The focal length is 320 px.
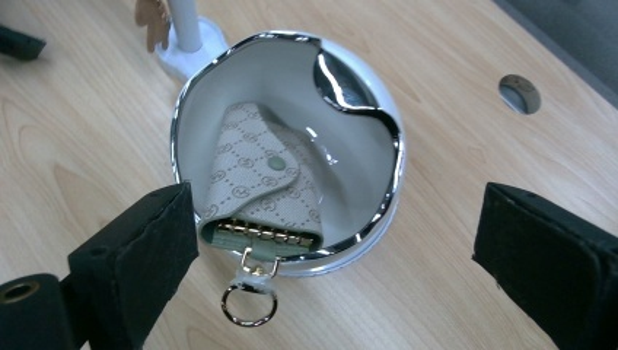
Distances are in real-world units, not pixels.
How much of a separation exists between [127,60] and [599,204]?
1.479ft

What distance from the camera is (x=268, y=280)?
15.3 centimetres

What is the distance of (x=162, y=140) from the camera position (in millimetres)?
250

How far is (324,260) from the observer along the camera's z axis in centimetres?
15.5

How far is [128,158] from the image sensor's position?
24.1cm

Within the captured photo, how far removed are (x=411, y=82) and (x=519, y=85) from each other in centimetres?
12.7

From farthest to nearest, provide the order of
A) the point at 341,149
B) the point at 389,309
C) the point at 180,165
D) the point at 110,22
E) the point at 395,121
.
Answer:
the point at 110,22
the point at 389,309
the point at 341,149
the point at 180,165
the point at 395,121

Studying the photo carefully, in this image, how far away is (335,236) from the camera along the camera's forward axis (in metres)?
0.17

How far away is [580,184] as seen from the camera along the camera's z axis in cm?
30.3

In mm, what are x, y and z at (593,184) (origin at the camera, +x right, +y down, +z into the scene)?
(279, 8, 305)

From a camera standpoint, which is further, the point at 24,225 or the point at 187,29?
the point at 187,29

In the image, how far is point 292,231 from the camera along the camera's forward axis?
0.16m

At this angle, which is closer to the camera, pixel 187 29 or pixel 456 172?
pixel 187 29

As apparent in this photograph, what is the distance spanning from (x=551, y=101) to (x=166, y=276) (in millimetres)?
403

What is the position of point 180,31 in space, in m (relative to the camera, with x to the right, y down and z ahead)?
(-0.102, -0.115, 0.251)

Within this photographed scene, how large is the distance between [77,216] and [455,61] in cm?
36.6

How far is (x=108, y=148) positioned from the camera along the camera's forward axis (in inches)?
9.50
